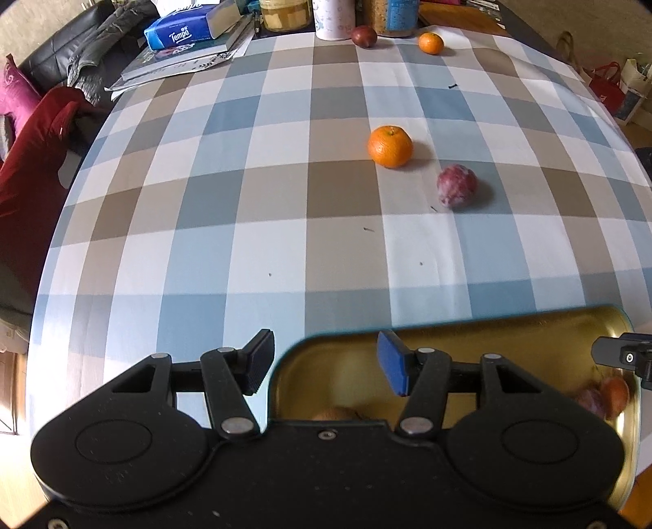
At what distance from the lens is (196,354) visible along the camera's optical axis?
8.51 inches

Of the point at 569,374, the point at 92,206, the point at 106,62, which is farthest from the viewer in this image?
the point at 106,62

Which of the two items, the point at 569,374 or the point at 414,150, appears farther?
the point at 414,150

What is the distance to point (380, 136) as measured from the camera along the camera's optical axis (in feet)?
0.819

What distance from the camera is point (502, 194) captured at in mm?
253

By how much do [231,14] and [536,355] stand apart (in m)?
0.666

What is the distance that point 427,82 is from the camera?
12.79 inches

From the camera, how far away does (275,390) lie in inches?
7.32

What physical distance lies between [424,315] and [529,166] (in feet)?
0.695

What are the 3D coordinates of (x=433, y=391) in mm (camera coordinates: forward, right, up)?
(74, 28, -34)

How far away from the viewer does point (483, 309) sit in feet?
0.703

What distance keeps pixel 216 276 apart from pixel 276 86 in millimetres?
258

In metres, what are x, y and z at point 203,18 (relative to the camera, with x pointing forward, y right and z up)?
(0.346, -0.207, 0.410)

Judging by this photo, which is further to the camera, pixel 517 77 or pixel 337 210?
pixel 517 77

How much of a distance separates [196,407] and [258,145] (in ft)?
0.831

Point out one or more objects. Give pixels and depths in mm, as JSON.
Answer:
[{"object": "tissue pack", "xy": [183, 28], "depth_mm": 365}, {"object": "reddish plum", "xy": [457, 184], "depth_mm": 226}, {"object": "white cup", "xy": [333, 17], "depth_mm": 342}, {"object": "gold tray", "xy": [530, 331], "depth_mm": 199}, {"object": "small orange", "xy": [430, 43], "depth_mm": 337}, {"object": "dark plum", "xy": [364, 36], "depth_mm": 344}]

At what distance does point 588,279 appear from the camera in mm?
213

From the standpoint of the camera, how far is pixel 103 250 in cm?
26.3
